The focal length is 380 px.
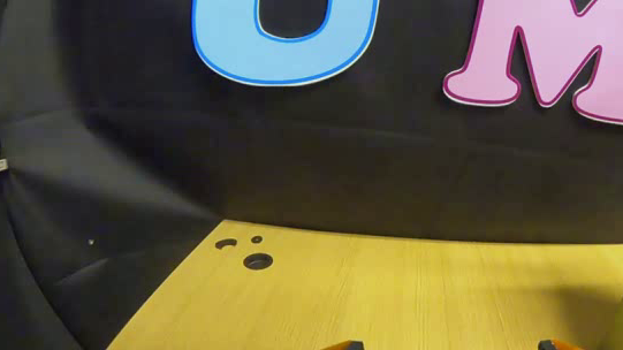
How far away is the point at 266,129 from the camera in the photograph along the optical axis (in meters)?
0.627

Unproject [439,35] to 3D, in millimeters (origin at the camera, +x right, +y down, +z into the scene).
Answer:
(168, -230, 470)

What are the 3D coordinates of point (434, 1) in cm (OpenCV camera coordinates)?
(15.3, -28.1, 44.8)

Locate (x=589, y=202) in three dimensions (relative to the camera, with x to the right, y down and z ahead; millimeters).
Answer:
(503, 58, 535)

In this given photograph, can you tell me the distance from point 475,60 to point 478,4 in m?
0.097

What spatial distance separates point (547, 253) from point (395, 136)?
1.356 feet

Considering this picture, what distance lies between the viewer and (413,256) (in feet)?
2.176

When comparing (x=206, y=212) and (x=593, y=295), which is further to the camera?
(x=206, y=212)

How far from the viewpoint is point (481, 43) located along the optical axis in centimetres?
45.7

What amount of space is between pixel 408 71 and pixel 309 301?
0.432m

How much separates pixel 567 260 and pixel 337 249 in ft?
1.509

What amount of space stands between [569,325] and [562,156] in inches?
12.83

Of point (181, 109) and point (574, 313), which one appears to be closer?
point (574, 313)

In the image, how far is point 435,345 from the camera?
1.446 ft

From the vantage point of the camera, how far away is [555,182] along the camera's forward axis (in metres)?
0.537

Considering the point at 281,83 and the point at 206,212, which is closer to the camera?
the point at 281,83

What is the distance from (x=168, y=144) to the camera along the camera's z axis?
27.07 inches

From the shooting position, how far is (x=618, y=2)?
1.163ft

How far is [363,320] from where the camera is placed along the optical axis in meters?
0.512

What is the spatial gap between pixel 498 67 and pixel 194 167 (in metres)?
0.582

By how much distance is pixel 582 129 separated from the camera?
1.548ft
